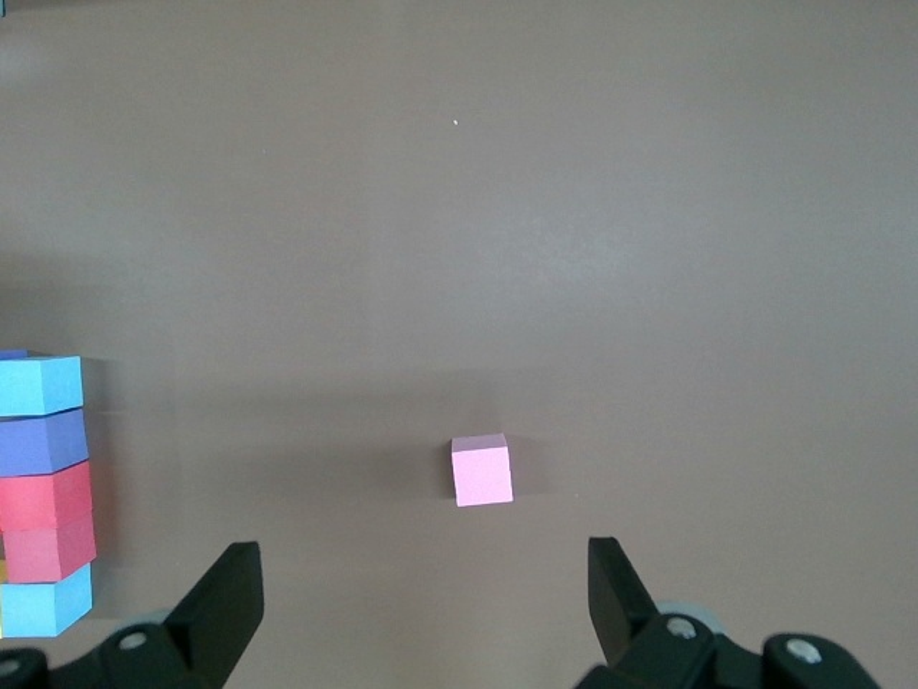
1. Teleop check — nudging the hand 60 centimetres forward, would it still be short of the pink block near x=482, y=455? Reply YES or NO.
NO
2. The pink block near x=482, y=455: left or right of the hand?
right
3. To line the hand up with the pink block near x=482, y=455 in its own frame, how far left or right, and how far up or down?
3.6 centimetres to the right, 10.5 centimetres down
